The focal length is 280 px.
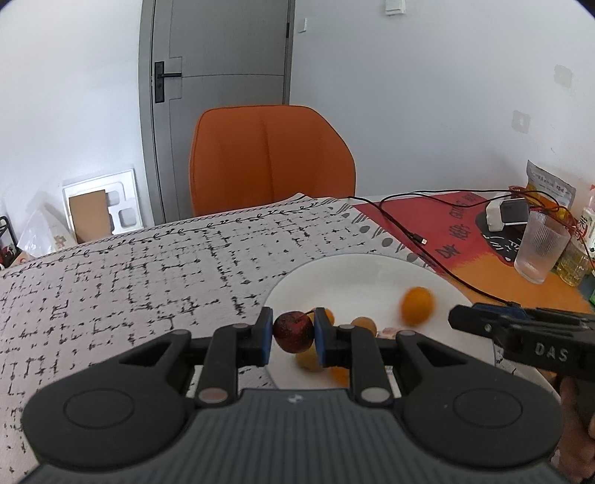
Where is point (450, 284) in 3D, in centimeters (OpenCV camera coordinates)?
(16.1, 3.7, 25.5)

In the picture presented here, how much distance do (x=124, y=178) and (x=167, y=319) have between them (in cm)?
141.8

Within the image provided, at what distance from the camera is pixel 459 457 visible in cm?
3.5

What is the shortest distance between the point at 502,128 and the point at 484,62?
0.207 metres

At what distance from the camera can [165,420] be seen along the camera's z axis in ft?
0.153

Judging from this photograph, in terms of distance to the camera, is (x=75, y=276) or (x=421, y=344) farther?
(x=75, y=276)

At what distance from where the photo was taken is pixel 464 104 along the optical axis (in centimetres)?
63.8

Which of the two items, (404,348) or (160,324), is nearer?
(404,348)

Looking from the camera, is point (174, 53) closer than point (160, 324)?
No

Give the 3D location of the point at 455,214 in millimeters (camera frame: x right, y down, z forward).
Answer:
(349, -75, 529)

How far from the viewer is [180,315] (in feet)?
0.815

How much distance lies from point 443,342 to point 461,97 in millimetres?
779

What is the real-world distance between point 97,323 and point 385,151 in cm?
106.4

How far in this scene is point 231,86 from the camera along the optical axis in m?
1.348

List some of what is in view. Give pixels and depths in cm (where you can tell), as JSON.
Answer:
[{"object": "white charger", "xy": [508, 214], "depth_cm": 44.3}, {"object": "ribbed glass", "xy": [541, 248]}, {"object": "small dark red fruit", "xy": [293, 331], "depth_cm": 12.5}, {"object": "snack bag", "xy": [549, 186]}, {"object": "white plate", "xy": [357, 272], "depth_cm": 28.4}, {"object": "black-and-white patterned cloth", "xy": [149, 268], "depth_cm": 30.5}]

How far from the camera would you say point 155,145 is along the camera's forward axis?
1.313 metres

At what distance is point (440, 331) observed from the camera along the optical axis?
23.4 centimetres

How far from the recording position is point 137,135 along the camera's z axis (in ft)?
4.089
